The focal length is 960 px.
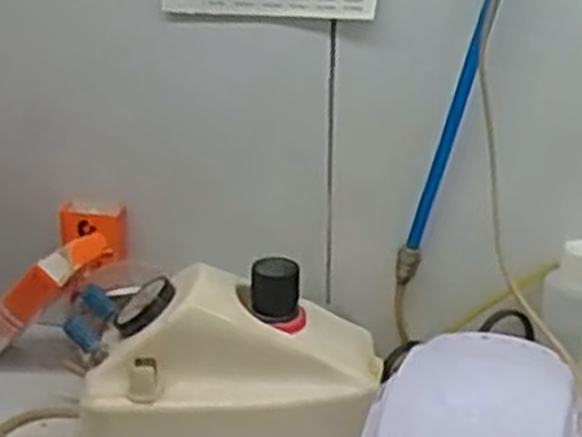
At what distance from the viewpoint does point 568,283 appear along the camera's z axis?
56.0 cm

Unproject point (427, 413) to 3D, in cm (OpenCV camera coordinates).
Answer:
(6.3, 9.0, 44.8)

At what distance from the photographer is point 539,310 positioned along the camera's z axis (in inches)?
22.37

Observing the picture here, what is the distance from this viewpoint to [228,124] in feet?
2.23

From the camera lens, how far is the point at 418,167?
56.4cm

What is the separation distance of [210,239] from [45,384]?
153 mm

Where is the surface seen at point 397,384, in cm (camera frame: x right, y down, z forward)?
(5.2, 8.2, 47.4)

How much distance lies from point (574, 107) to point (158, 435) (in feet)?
0.94

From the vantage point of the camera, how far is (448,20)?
534mm

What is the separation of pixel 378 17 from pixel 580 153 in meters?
0.14

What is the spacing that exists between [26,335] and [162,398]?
0.542 feet

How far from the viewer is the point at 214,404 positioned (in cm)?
51.8

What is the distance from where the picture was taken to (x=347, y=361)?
541 millimetres

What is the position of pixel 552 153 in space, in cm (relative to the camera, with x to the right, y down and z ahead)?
(14.5, -3.6, 54.0)

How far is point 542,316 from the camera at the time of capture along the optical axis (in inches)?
22.29

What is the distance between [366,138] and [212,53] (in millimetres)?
147

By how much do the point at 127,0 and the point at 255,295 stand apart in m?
0.22

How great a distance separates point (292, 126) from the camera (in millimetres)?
690
